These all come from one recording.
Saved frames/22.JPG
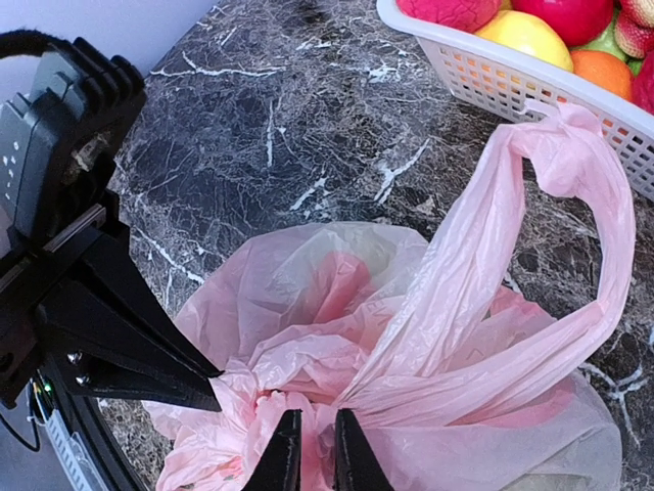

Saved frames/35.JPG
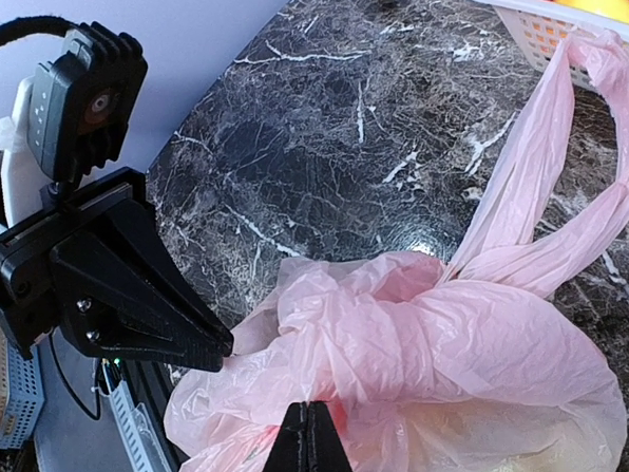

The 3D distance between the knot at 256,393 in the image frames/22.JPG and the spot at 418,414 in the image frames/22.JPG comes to 58 mm.
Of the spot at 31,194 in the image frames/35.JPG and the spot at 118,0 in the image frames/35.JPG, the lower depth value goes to the spot at 31,194 in the image frames/35.JPG.
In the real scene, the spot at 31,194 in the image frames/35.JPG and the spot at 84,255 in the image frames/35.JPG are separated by 39 mm, point to point.
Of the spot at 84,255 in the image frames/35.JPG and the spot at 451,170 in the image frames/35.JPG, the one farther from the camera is the spot at 451,170 in the image frames/35.JPG.
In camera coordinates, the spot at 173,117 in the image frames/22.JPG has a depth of 409 mm.
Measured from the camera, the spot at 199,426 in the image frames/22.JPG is 130 mm away.
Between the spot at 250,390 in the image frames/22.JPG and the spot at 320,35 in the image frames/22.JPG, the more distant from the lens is the spot at 320,35 in the image frames/22.JPG.
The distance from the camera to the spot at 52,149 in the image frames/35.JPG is 94 mm.
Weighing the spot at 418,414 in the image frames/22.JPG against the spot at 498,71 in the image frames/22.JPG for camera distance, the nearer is the spot at 418,414 in the image frames/22.JPG.
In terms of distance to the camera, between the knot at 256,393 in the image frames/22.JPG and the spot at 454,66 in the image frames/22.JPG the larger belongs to the spot at 454,66 in the image frames/22.JPG.
